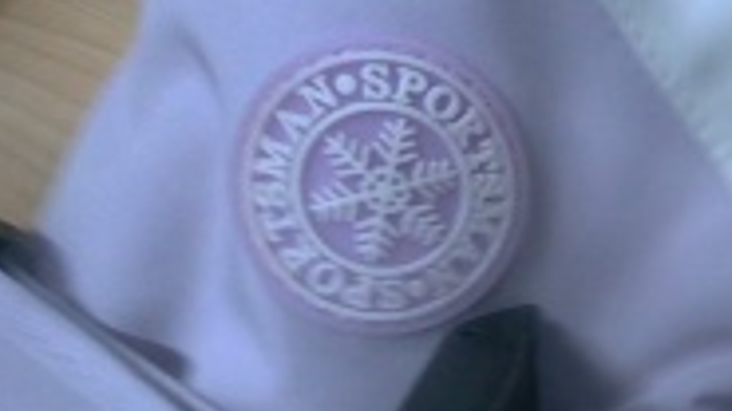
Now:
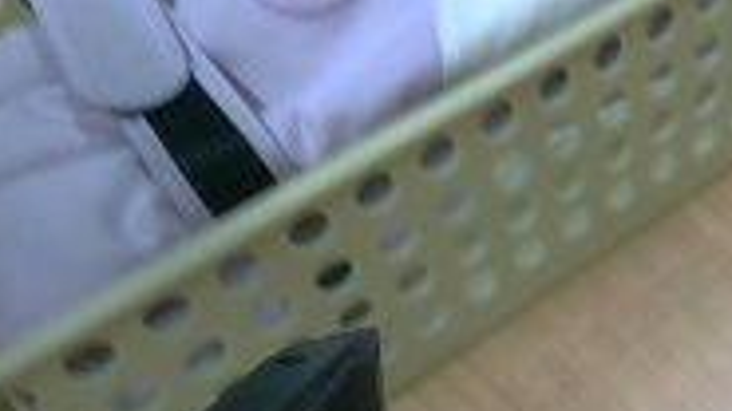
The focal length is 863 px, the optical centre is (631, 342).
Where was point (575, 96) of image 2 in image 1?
out of view
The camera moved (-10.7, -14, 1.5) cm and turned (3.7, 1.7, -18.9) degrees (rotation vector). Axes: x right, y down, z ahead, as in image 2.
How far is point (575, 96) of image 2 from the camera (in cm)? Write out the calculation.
Match in image 1: out of view, so can't triangulate
Depth by eye ≈ 18.8 cm
